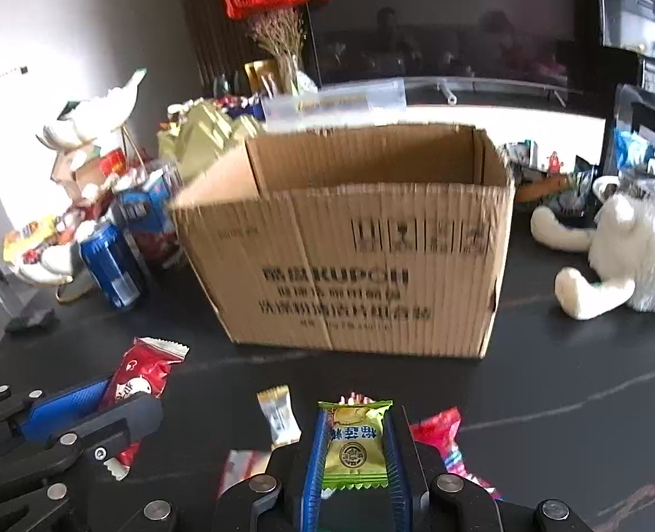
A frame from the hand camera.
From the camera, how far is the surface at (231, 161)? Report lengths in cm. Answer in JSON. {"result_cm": 32.7}
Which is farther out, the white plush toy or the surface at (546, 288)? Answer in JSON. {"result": "surface at (546, 288)"}
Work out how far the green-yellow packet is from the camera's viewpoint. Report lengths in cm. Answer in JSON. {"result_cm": 11.3}
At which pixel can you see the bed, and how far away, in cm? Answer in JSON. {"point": null, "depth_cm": null}
